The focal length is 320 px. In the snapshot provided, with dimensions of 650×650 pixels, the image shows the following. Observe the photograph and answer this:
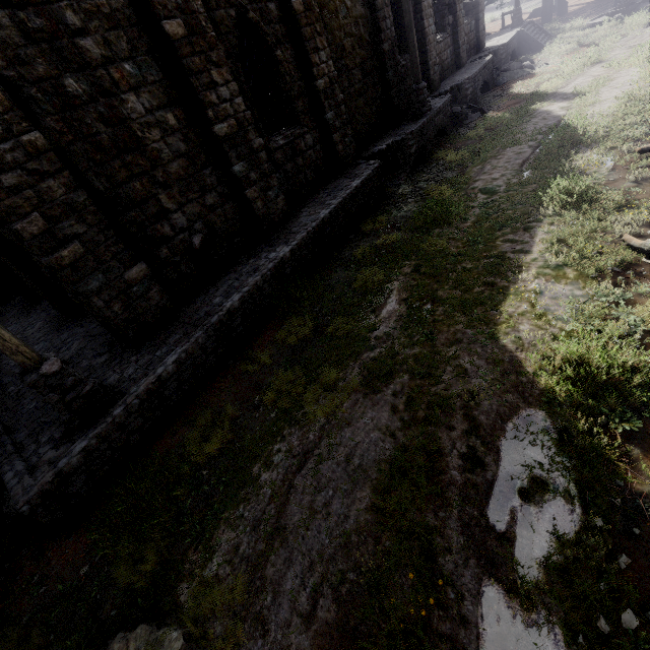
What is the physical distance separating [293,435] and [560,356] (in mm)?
3940

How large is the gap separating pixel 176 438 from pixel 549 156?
12.2m

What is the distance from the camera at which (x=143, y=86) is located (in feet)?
22.9

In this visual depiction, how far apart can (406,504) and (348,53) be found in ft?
49.0

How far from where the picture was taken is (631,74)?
13328 millimetres

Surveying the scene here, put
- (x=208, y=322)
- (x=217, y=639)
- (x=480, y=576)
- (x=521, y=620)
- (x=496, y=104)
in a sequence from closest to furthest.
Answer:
(x=521, y=620), (x=480, y=576), (x=217, y=639), (x=208, y=322), (x=496, y=104)

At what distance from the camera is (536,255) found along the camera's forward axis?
653 centimetres

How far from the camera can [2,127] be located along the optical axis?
17.3 ft

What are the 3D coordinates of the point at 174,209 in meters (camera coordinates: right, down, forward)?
(-3.66, -2.80, 7.88)

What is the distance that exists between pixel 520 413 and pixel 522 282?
2919 millimetres

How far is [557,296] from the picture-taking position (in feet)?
18.1

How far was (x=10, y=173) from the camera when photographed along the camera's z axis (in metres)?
5.42

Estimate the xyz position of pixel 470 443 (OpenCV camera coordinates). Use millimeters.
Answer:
(1839, 1493, 4102)

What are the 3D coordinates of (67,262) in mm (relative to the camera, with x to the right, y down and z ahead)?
(-4871, -1182, 6148)

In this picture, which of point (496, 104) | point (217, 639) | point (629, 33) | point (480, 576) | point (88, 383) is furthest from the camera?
point (629, 33)

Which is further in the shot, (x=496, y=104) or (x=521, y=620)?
(x=496, y=104)

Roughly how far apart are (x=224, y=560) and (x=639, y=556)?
420 cm

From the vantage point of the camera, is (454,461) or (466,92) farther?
(466,92)

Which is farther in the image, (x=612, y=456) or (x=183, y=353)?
(x=183, y=353)

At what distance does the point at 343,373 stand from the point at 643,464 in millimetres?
3796

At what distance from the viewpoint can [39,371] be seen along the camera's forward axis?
541cm

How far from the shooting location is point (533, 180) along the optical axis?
8977 mm

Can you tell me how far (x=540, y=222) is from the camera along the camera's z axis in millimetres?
7402
